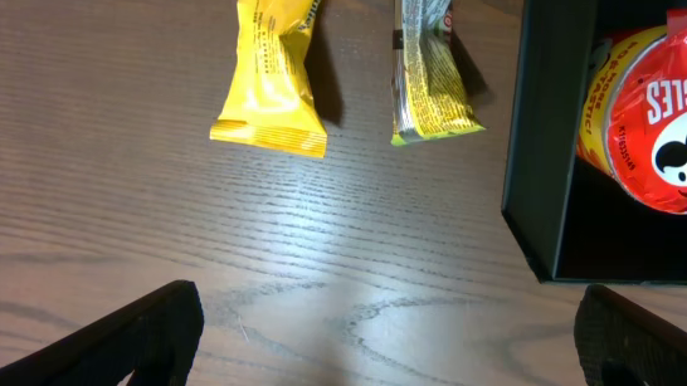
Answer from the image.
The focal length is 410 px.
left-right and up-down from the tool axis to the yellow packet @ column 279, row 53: left 0.052 metres; up 0.031 metres
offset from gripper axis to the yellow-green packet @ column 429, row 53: right 0.023 metres; up 0.030 metres
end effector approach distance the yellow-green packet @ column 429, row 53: 0.141 metres
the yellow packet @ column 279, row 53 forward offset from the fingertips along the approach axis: 0.134 metres
